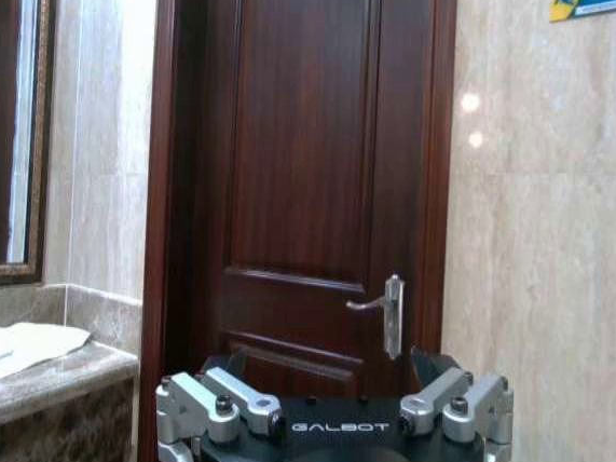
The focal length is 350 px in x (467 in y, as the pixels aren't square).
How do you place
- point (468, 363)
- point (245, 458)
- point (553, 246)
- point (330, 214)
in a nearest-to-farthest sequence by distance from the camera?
point (245, 458), point (553, 246), point (468, 363), point (330, 214)

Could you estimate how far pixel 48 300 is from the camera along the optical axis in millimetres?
1120

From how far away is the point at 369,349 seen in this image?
852 mm

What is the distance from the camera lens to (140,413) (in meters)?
1.022

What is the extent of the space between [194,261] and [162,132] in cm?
30.2

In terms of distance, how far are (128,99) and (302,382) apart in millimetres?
840

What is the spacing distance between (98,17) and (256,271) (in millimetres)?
850

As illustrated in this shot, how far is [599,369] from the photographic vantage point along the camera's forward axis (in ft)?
1.913

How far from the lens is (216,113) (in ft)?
3.527

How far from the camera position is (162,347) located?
1.003m

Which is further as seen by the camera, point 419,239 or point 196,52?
point 196,52

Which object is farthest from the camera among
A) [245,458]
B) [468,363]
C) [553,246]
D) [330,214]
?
[330,214]

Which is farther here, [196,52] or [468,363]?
[196,52]

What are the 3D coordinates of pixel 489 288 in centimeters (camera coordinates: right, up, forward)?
(34.4, -8.2, 65.8)

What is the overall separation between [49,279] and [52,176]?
0.250 meters

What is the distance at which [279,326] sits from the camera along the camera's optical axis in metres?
0.961

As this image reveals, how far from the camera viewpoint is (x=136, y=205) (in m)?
1.072

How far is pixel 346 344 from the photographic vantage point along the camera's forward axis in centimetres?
87.9

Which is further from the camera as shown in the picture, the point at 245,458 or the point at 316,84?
the point at 316,84

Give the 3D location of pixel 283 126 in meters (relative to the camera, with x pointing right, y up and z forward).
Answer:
(-0.069, 0.217, 0.978)

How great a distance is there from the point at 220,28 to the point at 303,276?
627mm

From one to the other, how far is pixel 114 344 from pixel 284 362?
21.05 inches

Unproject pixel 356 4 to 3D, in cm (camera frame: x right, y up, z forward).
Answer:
(12.3, 43.1, 89.7)
